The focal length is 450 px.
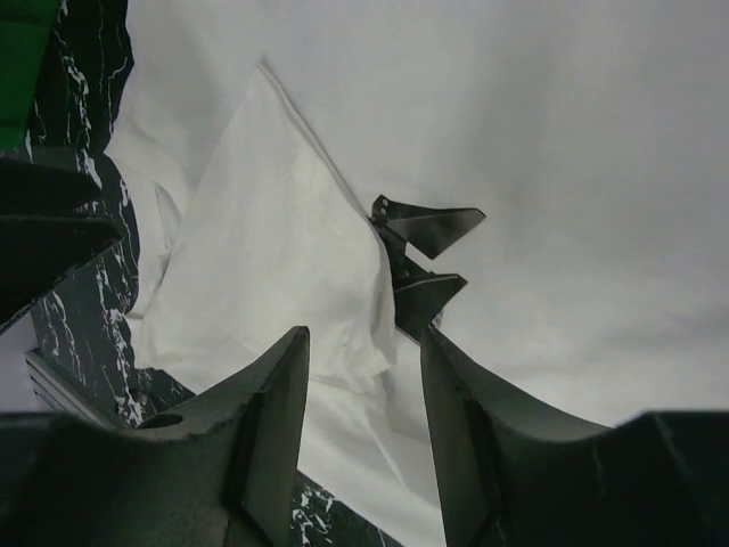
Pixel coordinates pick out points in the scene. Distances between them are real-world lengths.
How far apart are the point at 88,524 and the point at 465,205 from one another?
7.24 inches

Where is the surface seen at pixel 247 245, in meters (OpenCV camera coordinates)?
(-0.080, -0.022, 0.293)

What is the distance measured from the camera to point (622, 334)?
178mm

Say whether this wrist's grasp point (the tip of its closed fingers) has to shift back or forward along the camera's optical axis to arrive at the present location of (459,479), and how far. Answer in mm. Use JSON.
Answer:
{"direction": "back", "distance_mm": 60}

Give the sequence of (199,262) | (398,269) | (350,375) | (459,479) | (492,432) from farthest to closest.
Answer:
(199,262)
(350,375)
(398,269)
(459,479)
(492,432)

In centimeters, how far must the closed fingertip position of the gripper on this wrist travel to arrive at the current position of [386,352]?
8.1

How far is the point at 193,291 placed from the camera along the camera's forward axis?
0.338 m

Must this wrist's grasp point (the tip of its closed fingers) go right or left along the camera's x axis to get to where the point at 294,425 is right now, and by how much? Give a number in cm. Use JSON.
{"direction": "left", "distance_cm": 1.8}

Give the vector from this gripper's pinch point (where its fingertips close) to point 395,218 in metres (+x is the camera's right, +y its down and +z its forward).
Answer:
(0.015, -0.049, 0.074)

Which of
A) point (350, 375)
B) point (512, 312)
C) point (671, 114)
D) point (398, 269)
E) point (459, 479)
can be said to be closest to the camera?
point (459, 479)

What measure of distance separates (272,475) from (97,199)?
0.397 meters

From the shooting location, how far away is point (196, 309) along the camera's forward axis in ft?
1.134

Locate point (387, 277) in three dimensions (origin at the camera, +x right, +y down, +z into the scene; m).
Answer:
(0.010, 0.000, 0.234)

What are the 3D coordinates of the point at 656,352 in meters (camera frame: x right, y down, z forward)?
(0.112, 0.029, 0.173)

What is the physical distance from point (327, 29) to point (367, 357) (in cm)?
16.5

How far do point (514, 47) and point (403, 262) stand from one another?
0.350 feet

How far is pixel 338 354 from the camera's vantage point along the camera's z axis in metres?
0.273

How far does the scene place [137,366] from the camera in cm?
40.1

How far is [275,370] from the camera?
10.3 cm

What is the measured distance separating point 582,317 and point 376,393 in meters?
0.122

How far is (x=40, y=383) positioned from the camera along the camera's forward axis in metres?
0.671

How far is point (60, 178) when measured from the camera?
23.6 cm

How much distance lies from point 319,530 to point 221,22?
36.1 cm

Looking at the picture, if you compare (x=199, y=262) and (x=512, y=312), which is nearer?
(x=512, y=312)

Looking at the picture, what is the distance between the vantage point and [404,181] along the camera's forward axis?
215 millimetres

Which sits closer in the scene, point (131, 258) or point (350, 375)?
point (350, 375)

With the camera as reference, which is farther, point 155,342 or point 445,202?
point 155,342
